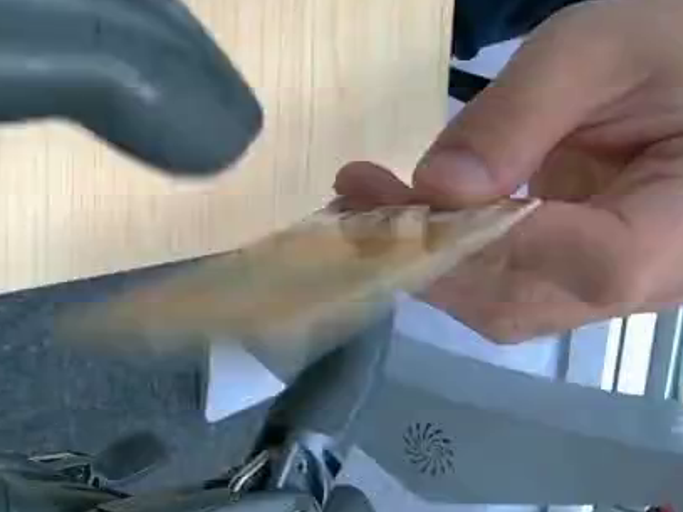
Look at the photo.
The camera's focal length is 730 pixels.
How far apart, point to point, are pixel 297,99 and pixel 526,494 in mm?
about 963 mm
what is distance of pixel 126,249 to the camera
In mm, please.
about 356 mm
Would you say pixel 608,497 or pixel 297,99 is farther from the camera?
pixel 608,497
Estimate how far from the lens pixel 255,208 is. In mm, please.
about 429 mm
